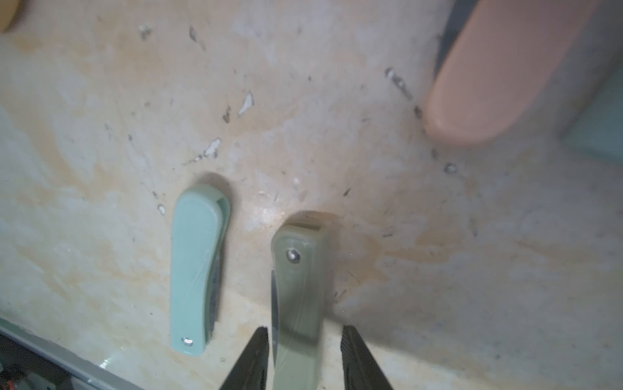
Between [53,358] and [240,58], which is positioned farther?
[53,358]

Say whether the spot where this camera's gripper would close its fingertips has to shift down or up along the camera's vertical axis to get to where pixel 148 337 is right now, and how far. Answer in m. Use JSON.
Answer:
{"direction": "down", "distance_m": 0.029}

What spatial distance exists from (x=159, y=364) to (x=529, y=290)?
0.204 meters

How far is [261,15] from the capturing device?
64 mm

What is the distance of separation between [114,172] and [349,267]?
113 millimetres

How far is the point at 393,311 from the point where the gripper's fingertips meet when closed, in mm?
37

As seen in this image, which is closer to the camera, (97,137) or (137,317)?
(97,137)

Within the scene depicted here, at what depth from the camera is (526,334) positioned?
0.244 ft

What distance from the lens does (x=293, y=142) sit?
7.4cm

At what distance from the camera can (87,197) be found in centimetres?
11.2

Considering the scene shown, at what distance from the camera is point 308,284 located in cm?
7.8

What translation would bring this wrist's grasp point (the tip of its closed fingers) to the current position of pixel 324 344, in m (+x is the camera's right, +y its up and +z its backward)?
(0.007, -0.007, -0.002)

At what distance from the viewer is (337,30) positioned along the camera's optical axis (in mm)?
60

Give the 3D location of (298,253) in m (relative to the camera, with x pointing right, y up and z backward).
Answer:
(-0.003, -0.016, -0.076)

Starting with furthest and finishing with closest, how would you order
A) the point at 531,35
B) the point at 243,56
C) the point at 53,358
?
the point at 53,358, the point at 243,56, the point at 531,35

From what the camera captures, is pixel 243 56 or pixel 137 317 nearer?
pixel 243 56

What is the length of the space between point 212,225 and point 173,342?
77mm

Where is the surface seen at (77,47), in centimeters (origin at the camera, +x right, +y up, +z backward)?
(-8.9, 5.7, -8.4)

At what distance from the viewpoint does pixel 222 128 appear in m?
0.079

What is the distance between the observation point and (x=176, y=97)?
0.080 metres

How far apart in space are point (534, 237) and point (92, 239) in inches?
7.76

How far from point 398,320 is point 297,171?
0.066 m

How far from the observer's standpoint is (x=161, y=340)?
0.451ft

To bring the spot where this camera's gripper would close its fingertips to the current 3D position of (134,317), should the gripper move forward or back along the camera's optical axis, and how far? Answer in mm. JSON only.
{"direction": "forward", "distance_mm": 42}

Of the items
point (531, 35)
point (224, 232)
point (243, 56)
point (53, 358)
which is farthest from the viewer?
point (53, 358)

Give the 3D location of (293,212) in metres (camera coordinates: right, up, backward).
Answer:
(-0.005, -0.002, -0.082)
